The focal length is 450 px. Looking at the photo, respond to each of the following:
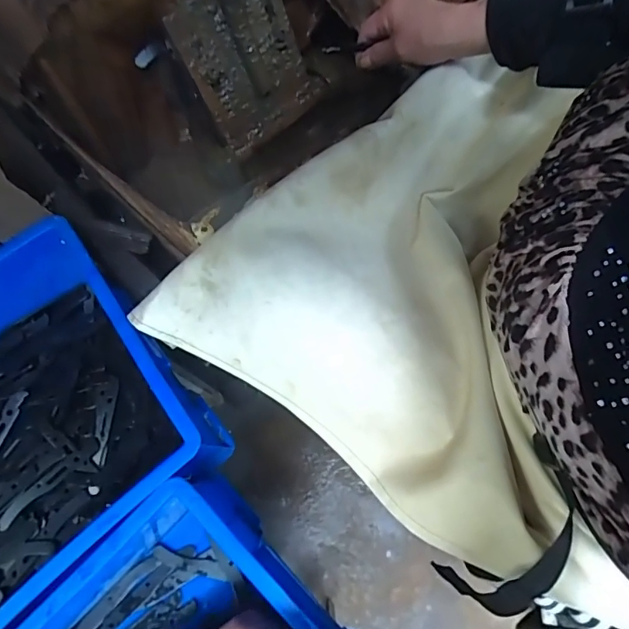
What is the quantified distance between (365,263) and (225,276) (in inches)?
4.96

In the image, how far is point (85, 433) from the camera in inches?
20.79

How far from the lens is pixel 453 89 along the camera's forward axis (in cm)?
45.8

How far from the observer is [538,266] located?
8.02 inches

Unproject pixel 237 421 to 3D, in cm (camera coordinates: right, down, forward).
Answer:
(-18.3, 25.6, 111.9)

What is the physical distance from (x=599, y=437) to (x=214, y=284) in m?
0.308

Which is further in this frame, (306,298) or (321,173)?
(321,173)

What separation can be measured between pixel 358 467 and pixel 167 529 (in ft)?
0.822

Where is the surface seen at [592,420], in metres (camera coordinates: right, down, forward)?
(0.111, 0.042, 0.178)

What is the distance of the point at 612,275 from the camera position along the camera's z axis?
0.175m

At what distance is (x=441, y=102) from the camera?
455 mm

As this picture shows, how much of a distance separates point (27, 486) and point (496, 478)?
49.0 centimetres

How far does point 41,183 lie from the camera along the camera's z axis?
54.8 centimetres

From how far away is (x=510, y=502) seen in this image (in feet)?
0.976

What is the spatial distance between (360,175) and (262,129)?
22.0cm

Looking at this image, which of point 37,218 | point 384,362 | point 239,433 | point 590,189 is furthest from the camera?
point 239,433

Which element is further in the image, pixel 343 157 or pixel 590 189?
pixel 343 157

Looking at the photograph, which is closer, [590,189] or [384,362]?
[590,189]

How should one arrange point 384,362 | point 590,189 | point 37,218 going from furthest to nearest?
1. point 37,218
2. point 384,362
3. point 590,189

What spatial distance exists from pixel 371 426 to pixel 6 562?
42.3cm

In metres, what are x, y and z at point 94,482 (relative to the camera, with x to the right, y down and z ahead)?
(-0.234, 0.179, 0.509)

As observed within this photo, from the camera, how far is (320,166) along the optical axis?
416mm

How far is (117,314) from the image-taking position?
0.448 metres
